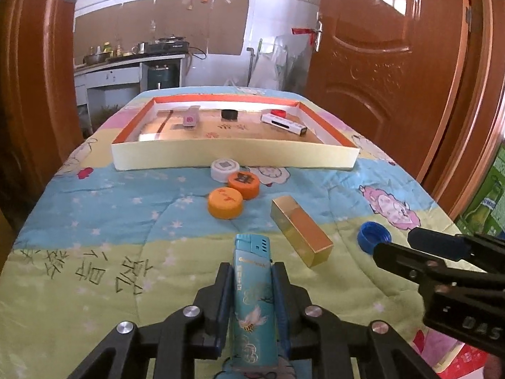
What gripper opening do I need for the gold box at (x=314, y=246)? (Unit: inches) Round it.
1 in.
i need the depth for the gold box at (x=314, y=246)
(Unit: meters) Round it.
0.14 m.
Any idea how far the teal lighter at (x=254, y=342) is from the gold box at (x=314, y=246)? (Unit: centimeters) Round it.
8 cm.
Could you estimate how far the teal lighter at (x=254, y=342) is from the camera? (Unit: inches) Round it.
4 in.
